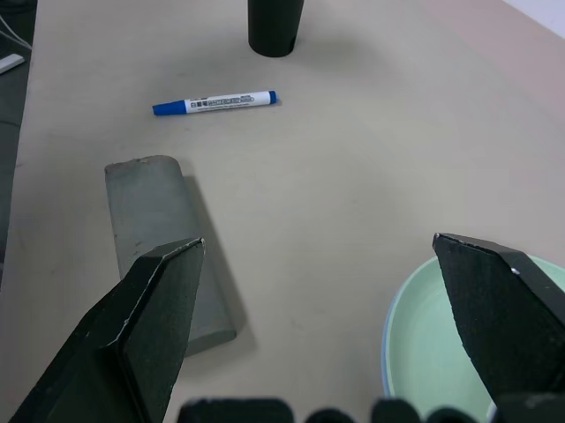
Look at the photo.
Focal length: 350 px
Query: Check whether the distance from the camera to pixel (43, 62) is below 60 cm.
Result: yep
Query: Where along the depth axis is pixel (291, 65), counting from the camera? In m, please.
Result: 0.404 m
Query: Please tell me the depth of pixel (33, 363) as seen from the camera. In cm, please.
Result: 19.8 cm
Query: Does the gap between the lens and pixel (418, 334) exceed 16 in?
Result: nope
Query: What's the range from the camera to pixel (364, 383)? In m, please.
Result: 0.208 m
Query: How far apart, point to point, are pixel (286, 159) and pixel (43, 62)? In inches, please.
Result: 11.1 in
